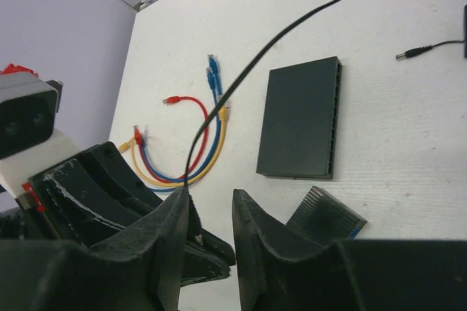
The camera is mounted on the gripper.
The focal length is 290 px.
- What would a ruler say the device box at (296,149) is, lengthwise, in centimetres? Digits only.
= 15.9
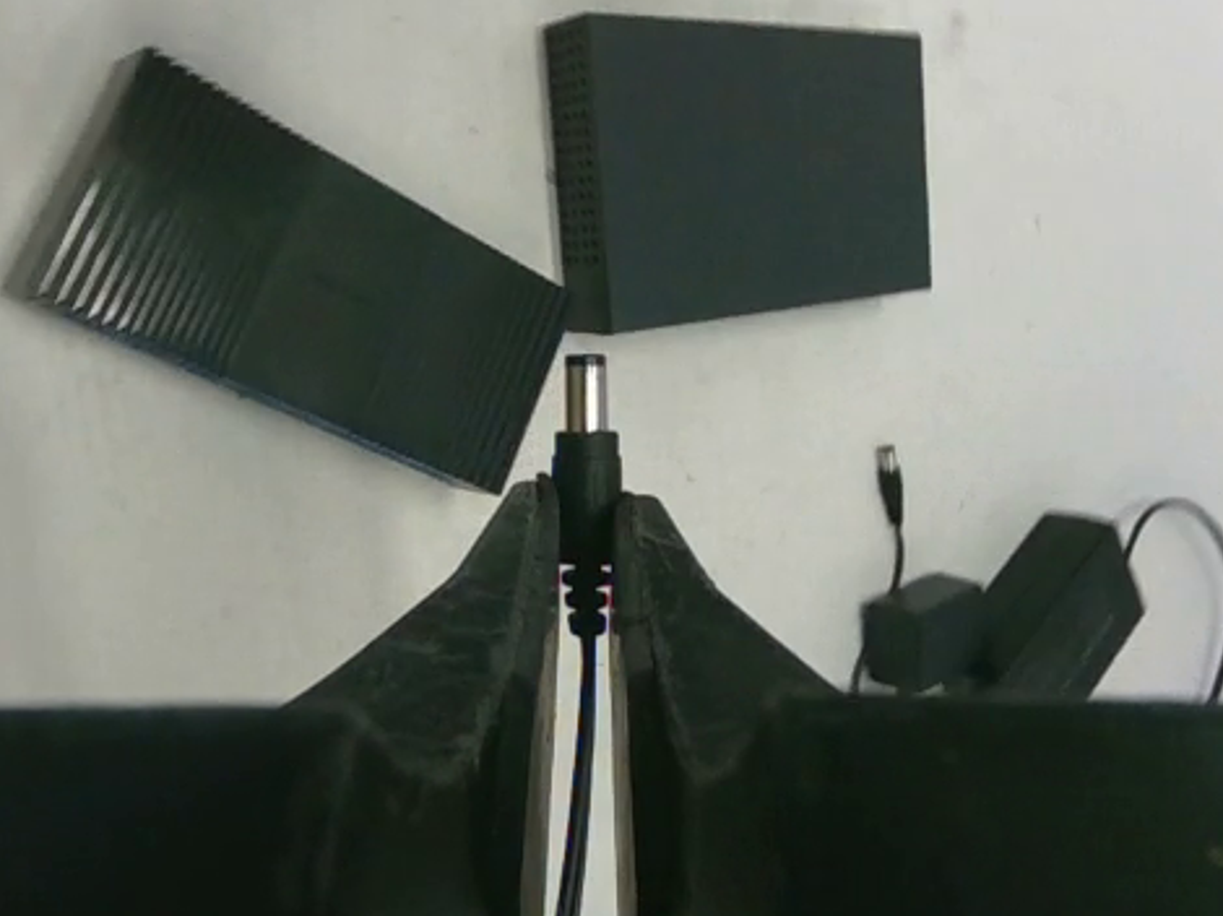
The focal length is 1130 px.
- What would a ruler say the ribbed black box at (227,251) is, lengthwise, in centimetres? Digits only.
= 13.9
